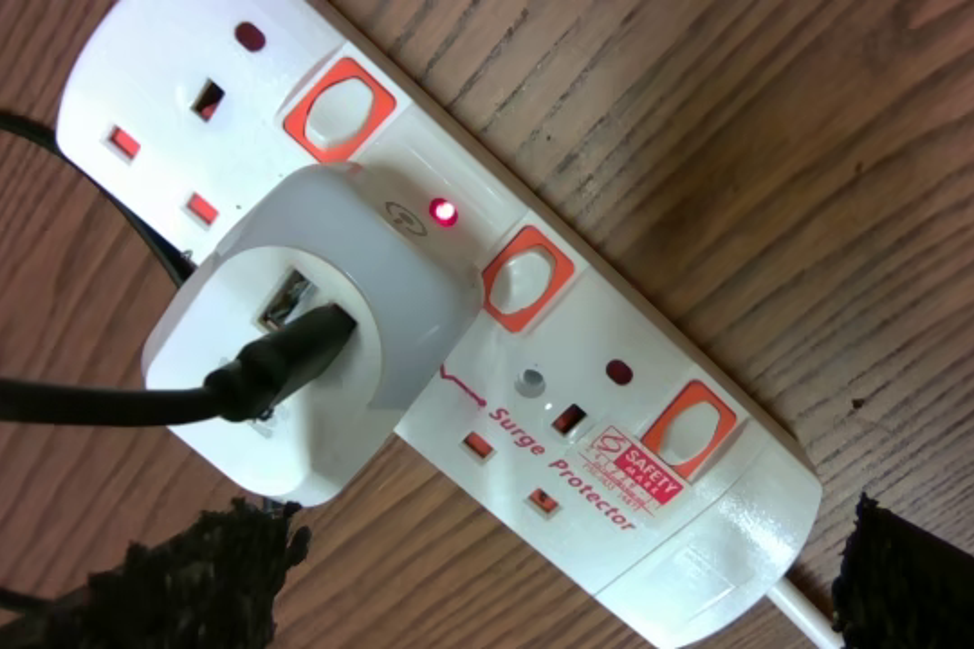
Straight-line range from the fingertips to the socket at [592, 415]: 0.046 m.
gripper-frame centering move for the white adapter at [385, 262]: Left 0.032 m, up 0.039 m.
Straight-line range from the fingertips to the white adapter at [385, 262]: 0.055 m.
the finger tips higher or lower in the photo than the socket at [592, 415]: Lower.
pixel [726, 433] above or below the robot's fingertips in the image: Above.
